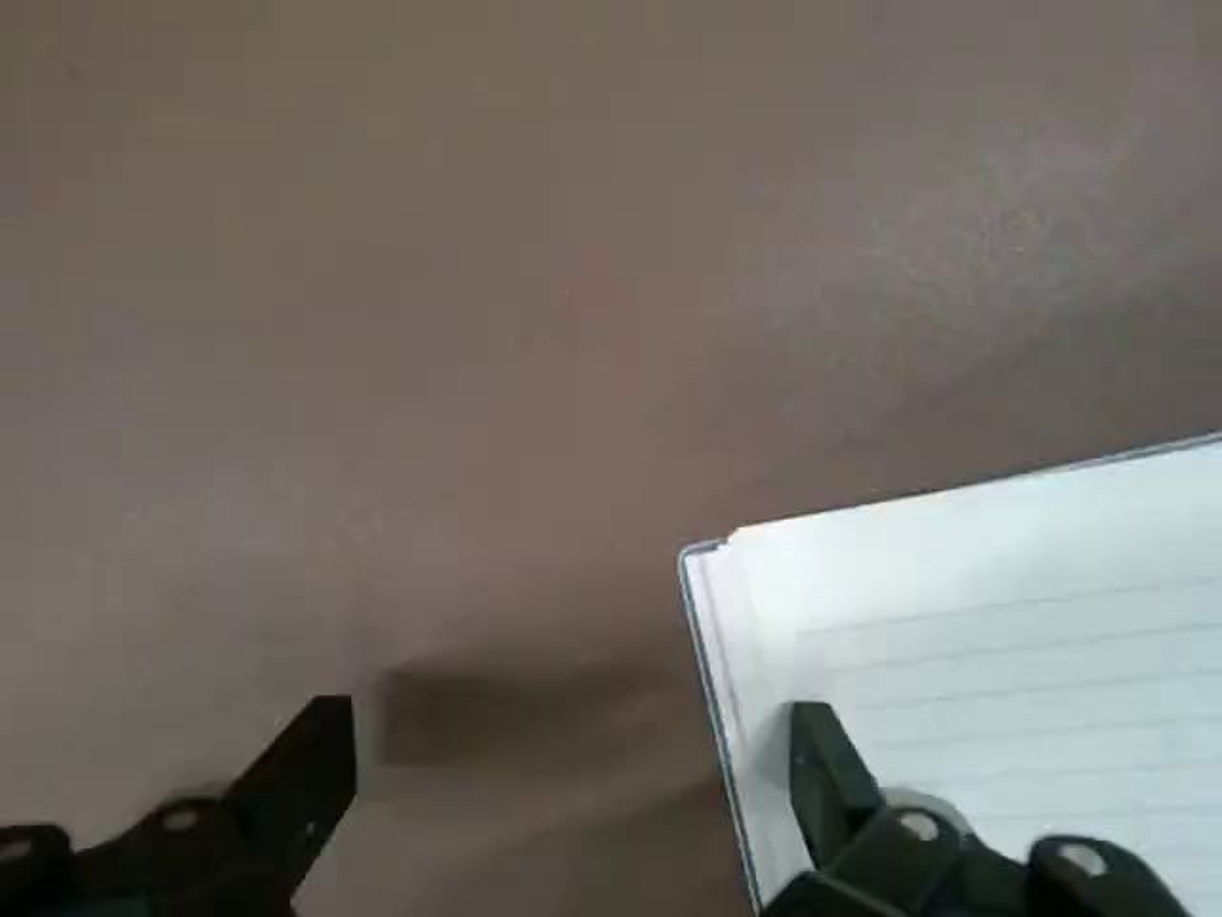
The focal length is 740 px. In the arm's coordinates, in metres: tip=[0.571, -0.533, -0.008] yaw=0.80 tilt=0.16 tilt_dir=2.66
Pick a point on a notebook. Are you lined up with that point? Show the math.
Notebook: at (1007, 639)
Spot straight below the gripper: (575, 709)
Offset right in the image ≈ 0.083 m
Offset up in the image ≈ 0.018 m
Image right, in the arm's axes = (cos(yaw), sin(yaw)) = (cos(0.80), sin(0.80)) = (0.697, 0.717)
Image up, in the arm's axes = (-sin(yaw), cos(yaw)) = (-0.717, 0.697)
Move = offset right * image right + offset up * image up = 0.083 * (0.697, 0.717) + 0.018 * (-0.717, 0.697) = (0.045, 0.072) m
Goal = tip + move = (0.571, -0.533) + (0.045, 0.072) = (0.616, -0.461) m
Length of the move = sqrt(0.045^2 + 0.072^2) = 0.085 m
Lined up (within 0.02 m)? 0.085 >= 0.02, so no
